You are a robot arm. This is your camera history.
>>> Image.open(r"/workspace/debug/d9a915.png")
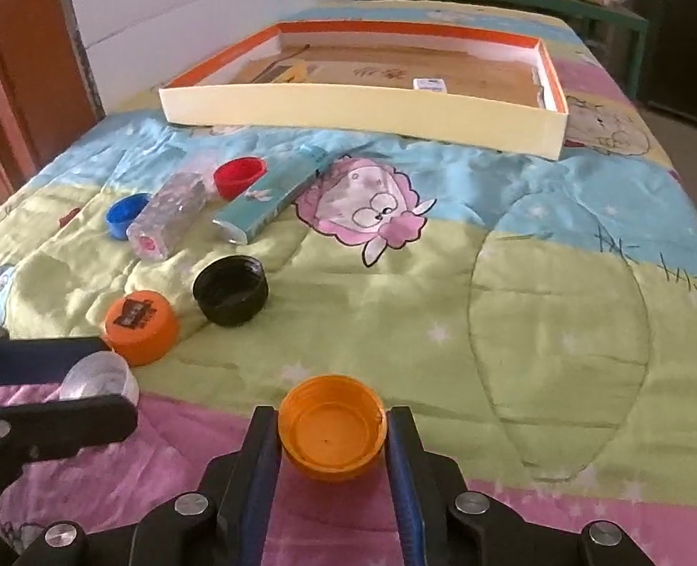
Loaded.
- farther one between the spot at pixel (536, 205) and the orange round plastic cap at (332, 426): the spot at pixel (536, 205)
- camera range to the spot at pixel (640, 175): 24.6 centimetres
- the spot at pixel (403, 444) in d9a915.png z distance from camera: 10.1 centimetres
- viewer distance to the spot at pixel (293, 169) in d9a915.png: 23.6 centimetres
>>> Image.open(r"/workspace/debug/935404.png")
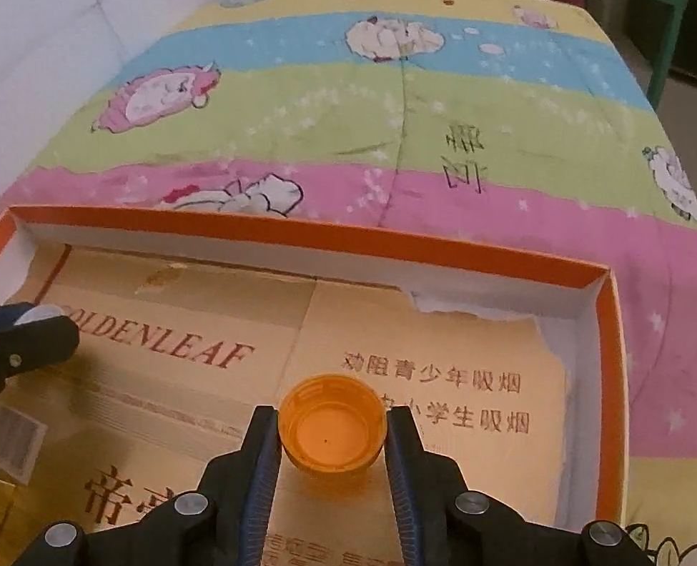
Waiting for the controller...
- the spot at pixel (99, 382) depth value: 16.0 centimetres
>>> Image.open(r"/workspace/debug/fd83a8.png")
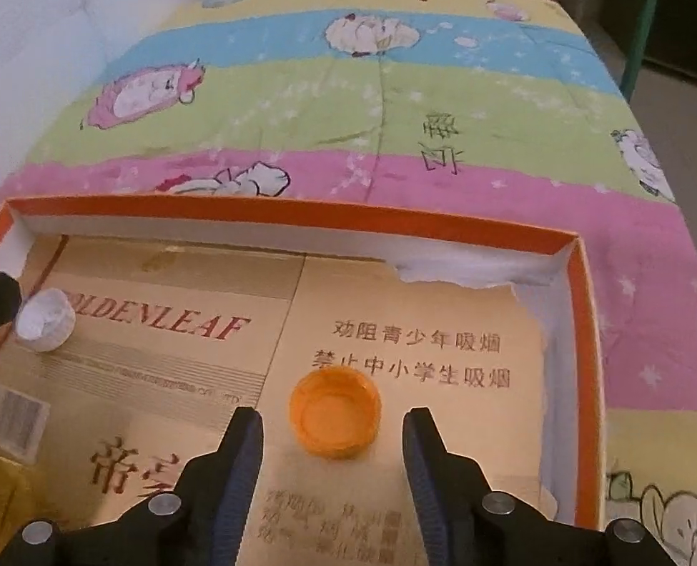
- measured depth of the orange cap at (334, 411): 14.4 centimetres
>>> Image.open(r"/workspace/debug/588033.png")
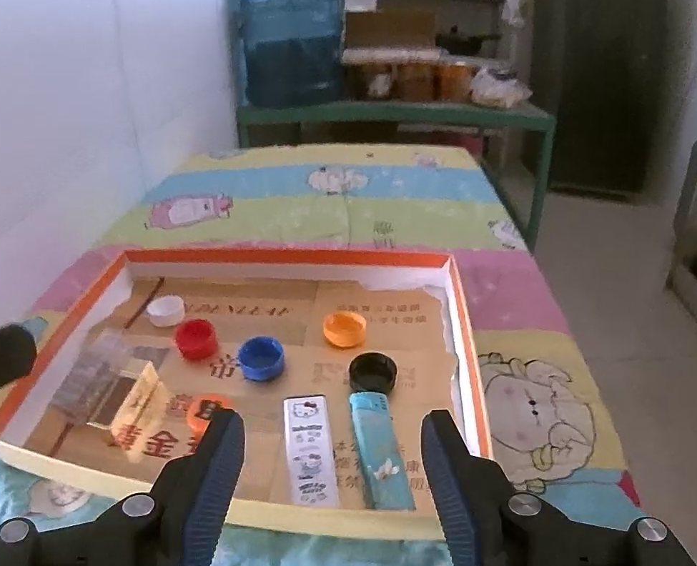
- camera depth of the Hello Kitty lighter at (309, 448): 22.5 centimetres
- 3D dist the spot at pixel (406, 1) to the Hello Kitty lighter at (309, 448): 229.6 centimetres
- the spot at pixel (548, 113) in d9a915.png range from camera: 23.6 centimetres
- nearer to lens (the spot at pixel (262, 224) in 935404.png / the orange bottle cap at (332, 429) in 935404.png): the orange bottle cap at (332, 429) in 935404.png
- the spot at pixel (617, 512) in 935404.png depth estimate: 9.1 centimetres
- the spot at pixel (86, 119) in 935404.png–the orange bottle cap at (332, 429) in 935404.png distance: 35.5 centimetres
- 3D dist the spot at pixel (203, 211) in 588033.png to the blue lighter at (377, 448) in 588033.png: 40.4 centimetres
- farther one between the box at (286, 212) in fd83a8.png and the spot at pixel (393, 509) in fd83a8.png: the box at (286, 212) in fd83a8.png
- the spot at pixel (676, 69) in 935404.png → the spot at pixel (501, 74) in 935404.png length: 180.5 centimetres
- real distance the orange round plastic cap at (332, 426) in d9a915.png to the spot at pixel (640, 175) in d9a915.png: 26.5 centimetres
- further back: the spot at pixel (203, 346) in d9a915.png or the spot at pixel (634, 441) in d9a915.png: the spot at pixel (203, 346) in d9a915.png
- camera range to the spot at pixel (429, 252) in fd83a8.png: 17.7 centimetres
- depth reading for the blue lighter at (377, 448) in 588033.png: 22.6 centimetres
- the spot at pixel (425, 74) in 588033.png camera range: 104.2 centimetres
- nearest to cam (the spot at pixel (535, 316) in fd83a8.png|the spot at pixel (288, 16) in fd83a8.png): the spot at pixel (535, 316) in fd83a8.png
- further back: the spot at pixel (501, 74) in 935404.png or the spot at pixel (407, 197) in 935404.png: the spot at pixel (501, 74) in 935404.png
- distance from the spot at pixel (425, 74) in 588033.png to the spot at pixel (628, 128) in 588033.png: 141.5 centimetres
